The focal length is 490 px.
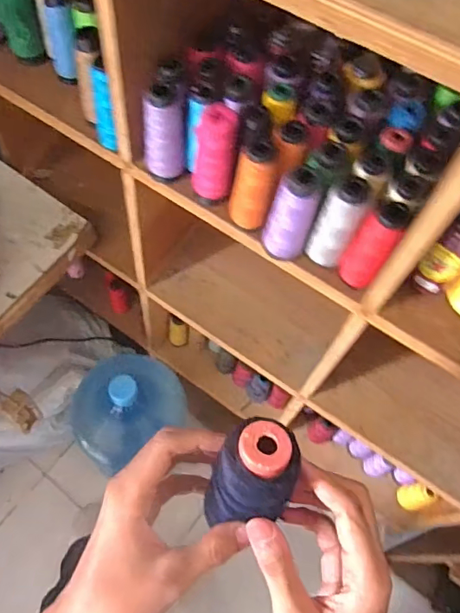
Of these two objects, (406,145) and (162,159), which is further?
(162,159)

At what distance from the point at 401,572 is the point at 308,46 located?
1214mm

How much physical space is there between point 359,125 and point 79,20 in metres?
0.339

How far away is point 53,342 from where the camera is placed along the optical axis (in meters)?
1.207

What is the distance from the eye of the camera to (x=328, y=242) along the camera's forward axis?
52.0cm

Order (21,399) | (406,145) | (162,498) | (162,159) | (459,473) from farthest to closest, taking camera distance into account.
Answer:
(21,399) > (459,473) > (162,159) > (406,145) > (162,498)

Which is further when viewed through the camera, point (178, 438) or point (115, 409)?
point (115, 409)

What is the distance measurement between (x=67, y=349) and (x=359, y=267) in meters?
0.916

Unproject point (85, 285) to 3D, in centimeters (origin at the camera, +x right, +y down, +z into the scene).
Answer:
(-36.1, -5.3, 119.8)

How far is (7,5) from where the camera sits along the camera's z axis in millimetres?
575

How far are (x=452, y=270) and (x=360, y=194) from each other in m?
0.124

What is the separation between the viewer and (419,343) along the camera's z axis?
0.530 m

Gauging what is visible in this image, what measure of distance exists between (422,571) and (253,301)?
83.4cm

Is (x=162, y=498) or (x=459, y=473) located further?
(x=459, y=473)

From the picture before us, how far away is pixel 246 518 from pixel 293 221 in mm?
300

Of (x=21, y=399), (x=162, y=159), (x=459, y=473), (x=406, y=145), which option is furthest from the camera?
(x=21, y=399)

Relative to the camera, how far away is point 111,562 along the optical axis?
282 mm

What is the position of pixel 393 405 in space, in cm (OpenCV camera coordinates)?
(27.0, 16.2, 82.6)

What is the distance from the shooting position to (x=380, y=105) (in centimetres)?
51.3

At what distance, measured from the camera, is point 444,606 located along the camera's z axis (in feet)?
3.910

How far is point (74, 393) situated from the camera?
1.146 meters

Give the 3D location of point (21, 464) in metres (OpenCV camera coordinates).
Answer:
(-0.554, 0.418, 1.284)

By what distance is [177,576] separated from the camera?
11.21 inches
